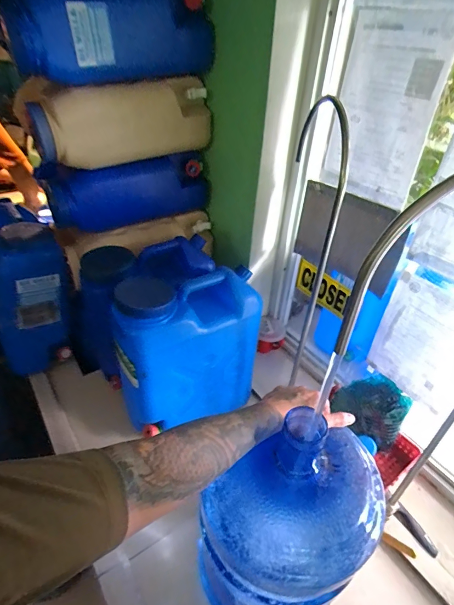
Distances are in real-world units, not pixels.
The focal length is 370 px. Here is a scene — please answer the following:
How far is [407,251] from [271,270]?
15.28 inches

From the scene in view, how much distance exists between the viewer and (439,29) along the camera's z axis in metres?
0.633

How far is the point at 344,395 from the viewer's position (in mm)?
1016

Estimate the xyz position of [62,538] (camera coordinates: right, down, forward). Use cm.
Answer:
(-11.9, 17.1, 26.7)

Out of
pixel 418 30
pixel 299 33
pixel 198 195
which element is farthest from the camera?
pixel 198 195

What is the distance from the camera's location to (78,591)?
1.144 m

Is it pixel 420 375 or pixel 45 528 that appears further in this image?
pixel 420 375

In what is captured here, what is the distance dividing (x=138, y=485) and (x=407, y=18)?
858 millimetres

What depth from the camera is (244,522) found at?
53.1cm

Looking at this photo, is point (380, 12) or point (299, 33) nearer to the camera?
point (380, 12)

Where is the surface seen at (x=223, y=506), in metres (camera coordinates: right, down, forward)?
(-0.004, 0.302, 0.546)

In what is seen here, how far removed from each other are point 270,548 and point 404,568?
0.432 meters

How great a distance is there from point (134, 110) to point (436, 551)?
1110 millimetres

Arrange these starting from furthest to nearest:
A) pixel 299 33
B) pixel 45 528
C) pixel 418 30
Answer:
1. pixel 299 33
2. pixel 418 30
3. pixel 45 528

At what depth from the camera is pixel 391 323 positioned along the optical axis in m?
0.864

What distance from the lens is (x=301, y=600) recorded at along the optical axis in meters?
0.479

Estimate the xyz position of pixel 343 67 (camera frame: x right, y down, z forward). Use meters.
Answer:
(0.257, -0.519, 0.813)

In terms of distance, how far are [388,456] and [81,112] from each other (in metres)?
1.013

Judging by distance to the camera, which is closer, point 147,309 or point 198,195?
point 147,309

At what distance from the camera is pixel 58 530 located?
0.268m

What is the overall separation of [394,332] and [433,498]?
15.49 inches

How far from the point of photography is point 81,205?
2.929 ft

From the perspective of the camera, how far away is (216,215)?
1087 millimetres
